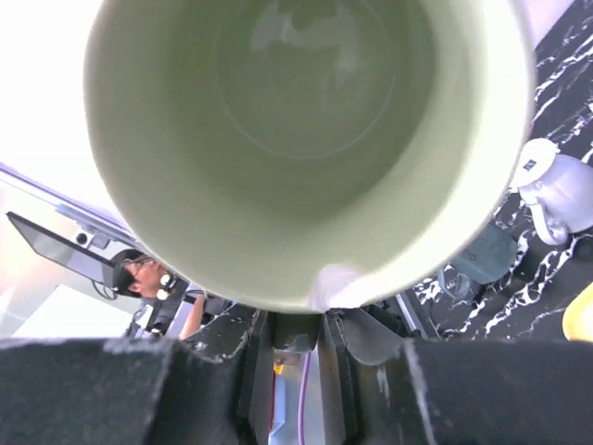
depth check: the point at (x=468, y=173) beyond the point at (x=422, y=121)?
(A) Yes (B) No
(B)
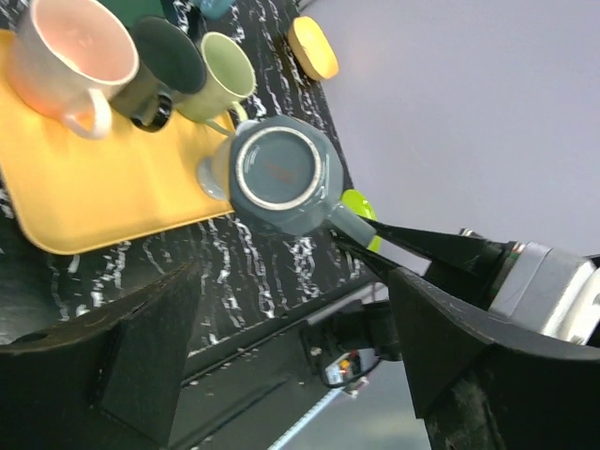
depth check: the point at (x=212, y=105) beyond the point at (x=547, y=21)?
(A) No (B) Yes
(A)
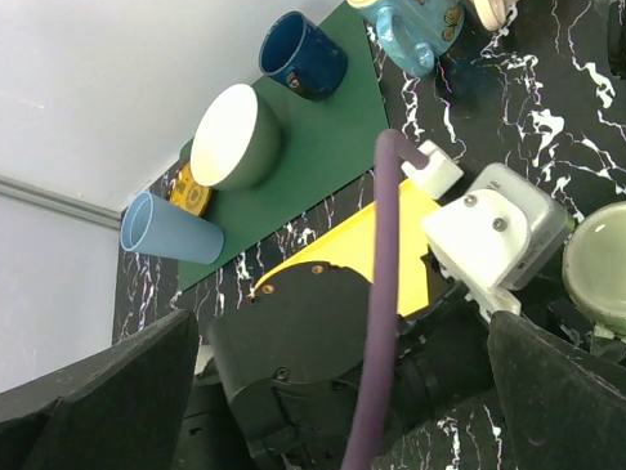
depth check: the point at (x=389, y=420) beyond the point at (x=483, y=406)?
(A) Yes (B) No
(B)
